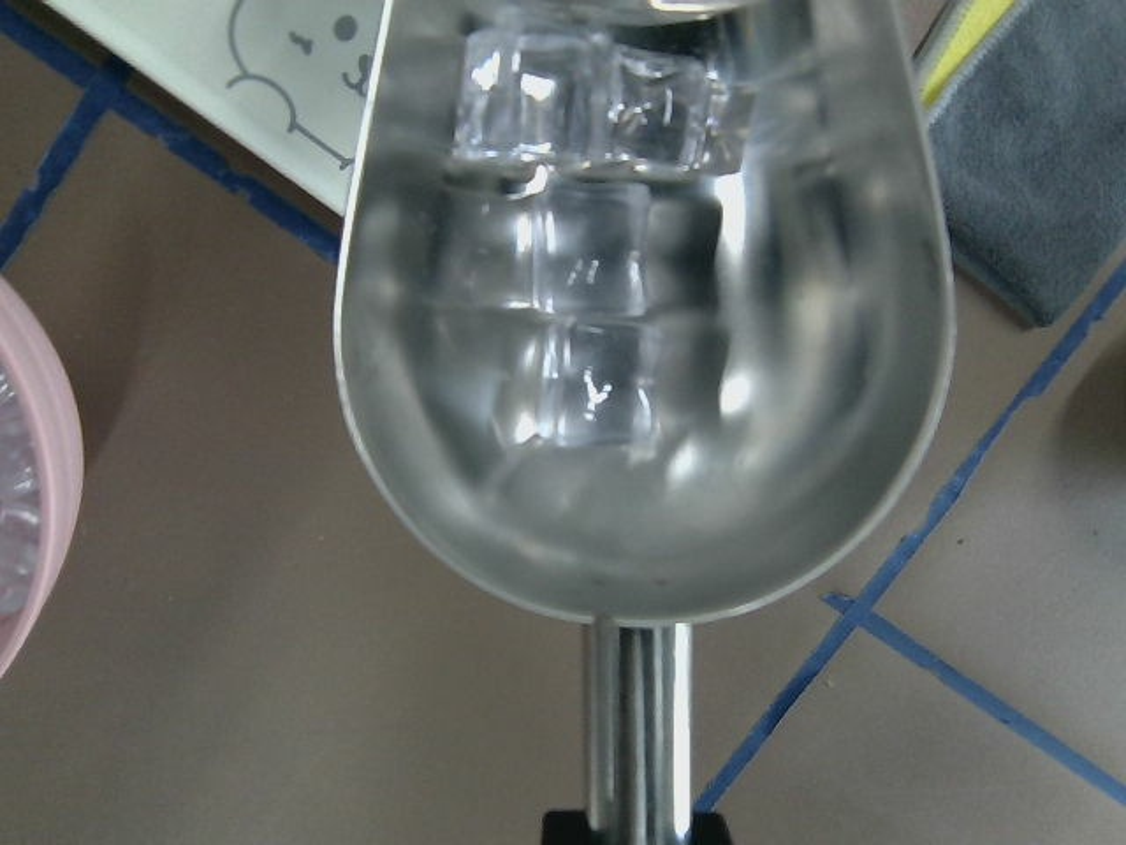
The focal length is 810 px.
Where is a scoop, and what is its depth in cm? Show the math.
Location: (674, 465)
Opposite edges: (349, 422), (935, 422)
Span in the image = 935 − 349 = 586 px
True span ≈ 9.5 cm
Distance = focal length × true span ÷ span in the image = 810 × 9.5 ÷ 586 = 13.1 cm
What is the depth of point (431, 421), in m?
0.14
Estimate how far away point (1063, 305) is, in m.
0.36
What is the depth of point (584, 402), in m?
0.14
